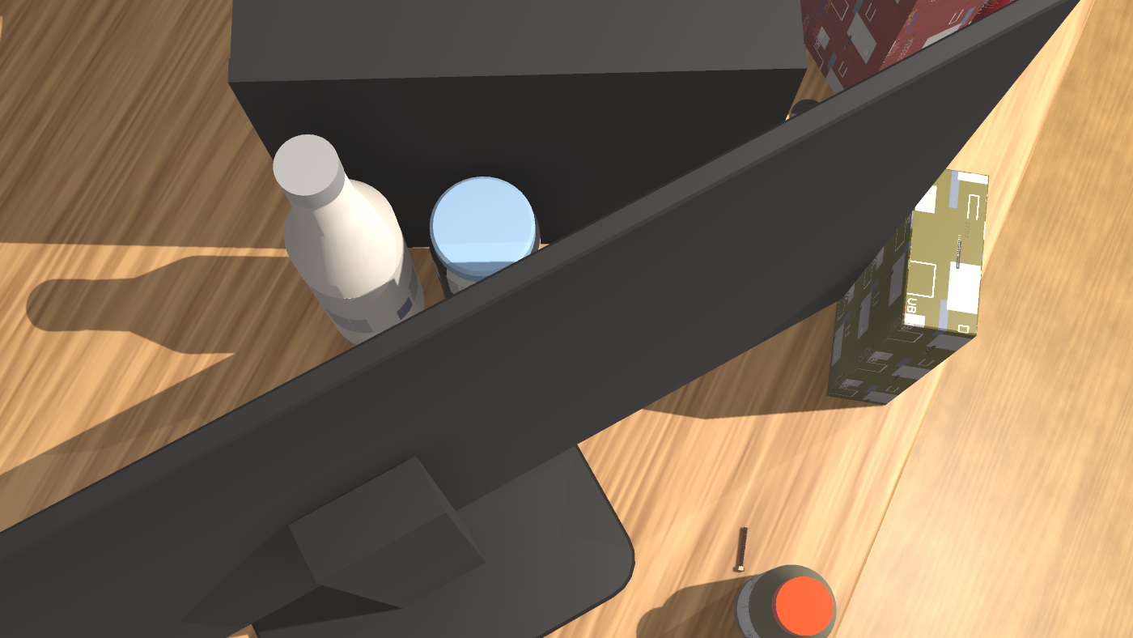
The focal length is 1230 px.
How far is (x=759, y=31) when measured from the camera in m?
0.571

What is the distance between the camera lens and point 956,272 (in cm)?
60.9

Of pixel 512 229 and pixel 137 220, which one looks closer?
pixel 512 229

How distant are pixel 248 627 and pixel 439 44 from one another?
14.74 inches

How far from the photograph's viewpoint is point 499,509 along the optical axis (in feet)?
2.436

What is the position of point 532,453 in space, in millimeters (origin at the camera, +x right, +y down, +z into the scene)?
(-18, 69, 634)

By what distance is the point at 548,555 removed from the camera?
736 mm

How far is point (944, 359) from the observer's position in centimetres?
65.0

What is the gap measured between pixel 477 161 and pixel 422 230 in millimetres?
116

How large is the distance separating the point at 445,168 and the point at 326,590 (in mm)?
262

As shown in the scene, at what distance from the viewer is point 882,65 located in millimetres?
744

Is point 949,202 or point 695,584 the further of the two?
point 695,584

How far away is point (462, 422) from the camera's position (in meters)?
0.475

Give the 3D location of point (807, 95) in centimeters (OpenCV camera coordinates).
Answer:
(16.1, -14.9, 82.6)

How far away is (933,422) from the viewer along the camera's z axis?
66.55 inches

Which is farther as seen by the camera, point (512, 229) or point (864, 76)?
point (864, 76)

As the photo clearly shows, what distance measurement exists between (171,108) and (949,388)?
1.209 meters

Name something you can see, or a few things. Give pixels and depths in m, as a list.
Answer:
- bottle [345, 241]: 0.618 m
